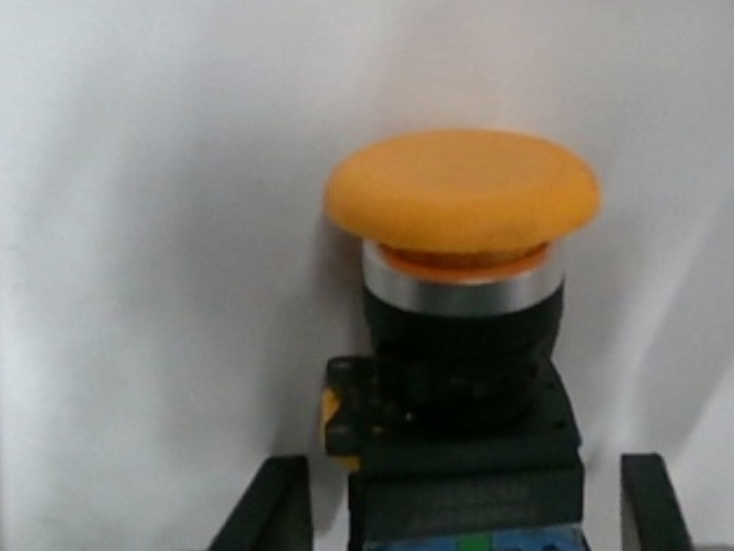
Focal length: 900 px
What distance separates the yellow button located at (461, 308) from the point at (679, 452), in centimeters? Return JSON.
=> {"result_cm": 6.9}
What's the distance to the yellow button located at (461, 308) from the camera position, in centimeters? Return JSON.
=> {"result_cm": 13.0}
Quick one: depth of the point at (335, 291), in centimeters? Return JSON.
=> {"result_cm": 15.7}
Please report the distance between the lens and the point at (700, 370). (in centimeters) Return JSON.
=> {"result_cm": 16.4}
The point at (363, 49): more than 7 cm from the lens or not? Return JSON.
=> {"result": true}
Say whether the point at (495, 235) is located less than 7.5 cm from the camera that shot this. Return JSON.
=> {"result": false}
